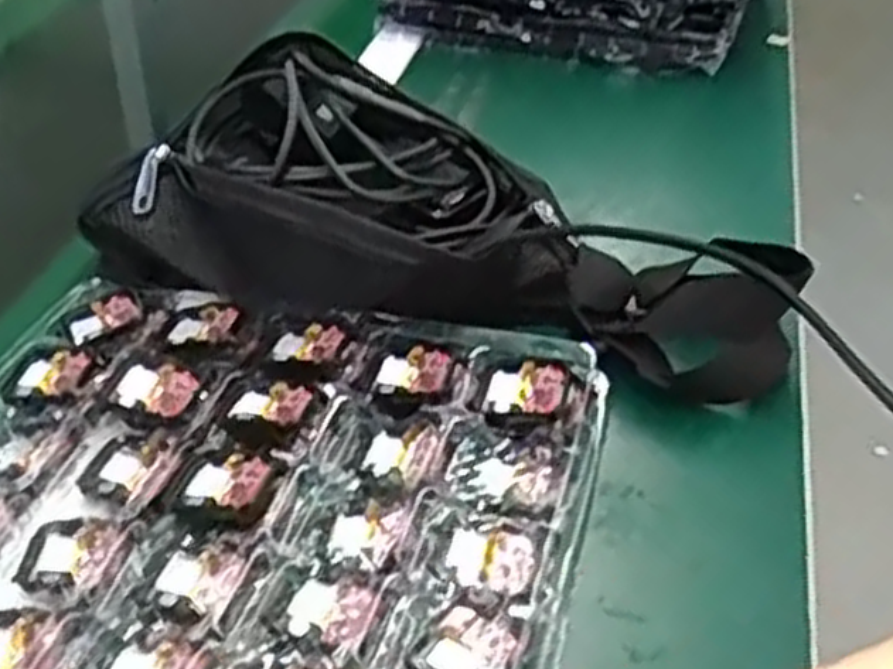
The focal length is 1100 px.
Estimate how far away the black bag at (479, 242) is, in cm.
58.1
